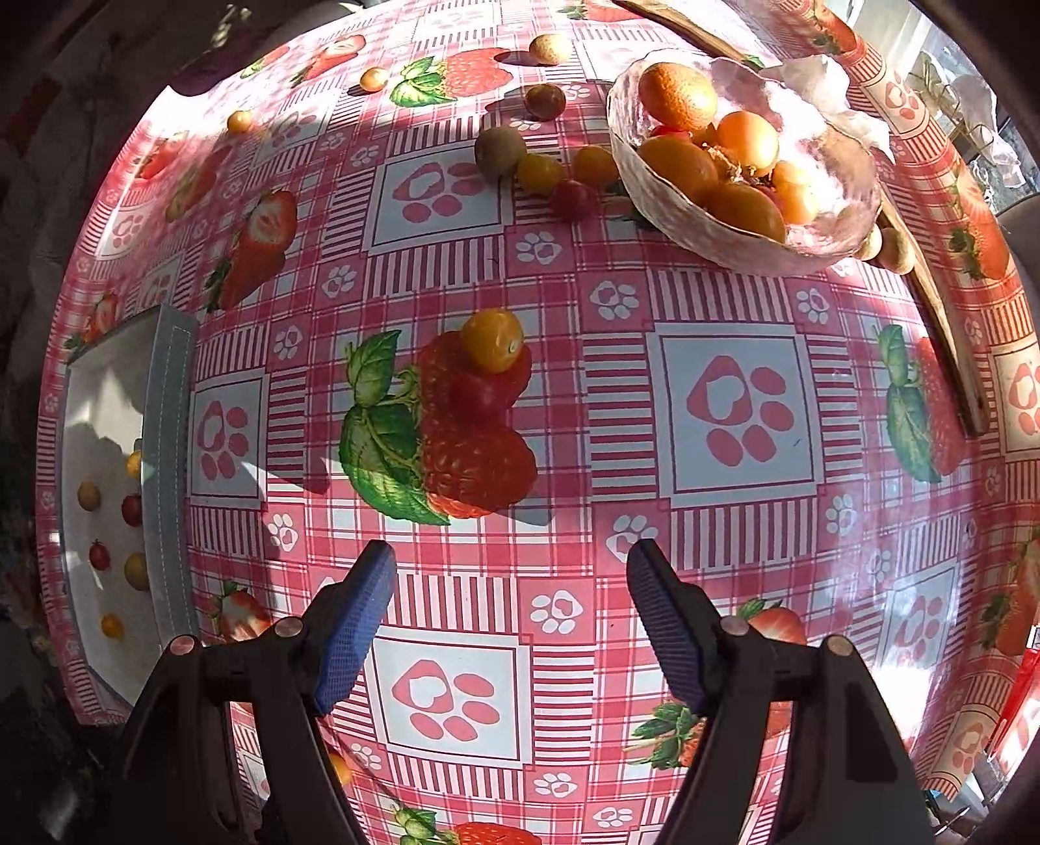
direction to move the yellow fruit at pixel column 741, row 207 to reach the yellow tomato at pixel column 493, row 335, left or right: left
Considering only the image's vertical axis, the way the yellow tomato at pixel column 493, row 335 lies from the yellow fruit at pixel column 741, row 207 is down.
